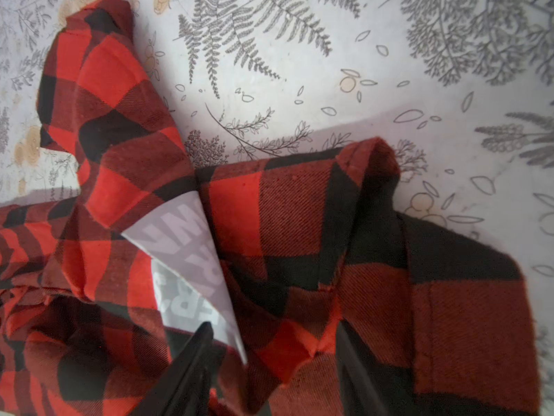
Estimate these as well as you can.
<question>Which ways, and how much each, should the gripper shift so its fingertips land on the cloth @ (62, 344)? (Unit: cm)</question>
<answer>15.6 left, 7.9 down and 5.1 forward</answer>
